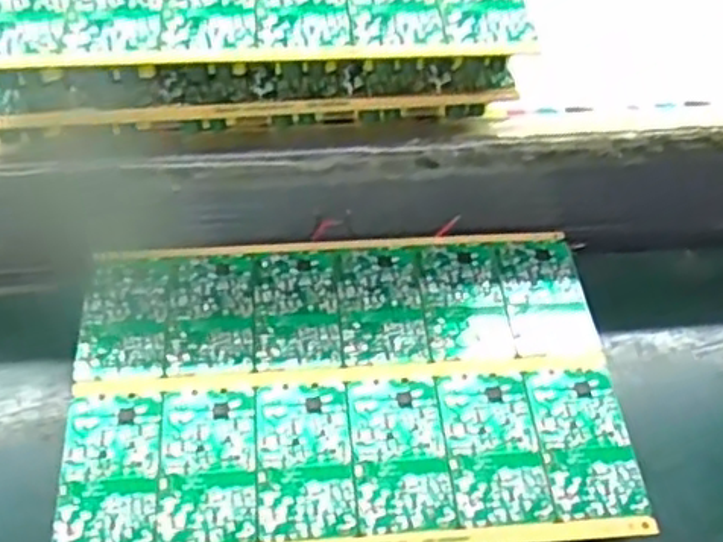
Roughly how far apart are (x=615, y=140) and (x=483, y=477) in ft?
0.581

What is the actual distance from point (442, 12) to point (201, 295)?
0.564 feet

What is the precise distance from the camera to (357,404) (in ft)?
1.220

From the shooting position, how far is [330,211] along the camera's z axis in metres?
0.427

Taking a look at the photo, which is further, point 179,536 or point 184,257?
point 184,257

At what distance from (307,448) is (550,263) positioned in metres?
0.163

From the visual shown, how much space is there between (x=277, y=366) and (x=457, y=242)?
0.121 m

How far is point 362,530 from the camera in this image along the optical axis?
331 millimetres

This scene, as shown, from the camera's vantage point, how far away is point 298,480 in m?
0.345

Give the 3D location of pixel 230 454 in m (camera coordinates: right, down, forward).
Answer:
(-0.056, 0.079, 0.353)

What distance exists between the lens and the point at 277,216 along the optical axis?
0.425 m

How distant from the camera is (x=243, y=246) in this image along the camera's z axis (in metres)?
0.436

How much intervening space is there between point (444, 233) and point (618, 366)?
112 mm

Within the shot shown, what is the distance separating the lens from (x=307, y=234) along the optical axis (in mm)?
435

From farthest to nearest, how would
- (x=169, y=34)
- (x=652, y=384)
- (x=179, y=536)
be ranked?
(x=652, y=384) > (x=169, y=34) > (x=179, y=536)

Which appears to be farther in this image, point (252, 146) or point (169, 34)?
point (252, 146)

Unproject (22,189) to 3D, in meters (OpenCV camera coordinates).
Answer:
(-0.161, -0.037, 0.407)

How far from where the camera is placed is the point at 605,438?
1.190 feet

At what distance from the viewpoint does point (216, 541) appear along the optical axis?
32.7 cm

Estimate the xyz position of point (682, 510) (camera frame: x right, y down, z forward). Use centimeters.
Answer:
(14.3, 10.8, 36.6)

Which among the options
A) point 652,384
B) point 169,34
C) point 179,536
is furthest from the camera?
point 652,384

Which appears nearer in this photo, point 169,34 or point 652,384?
point 169,34

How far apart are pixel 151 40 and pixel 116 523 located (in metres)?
0.202
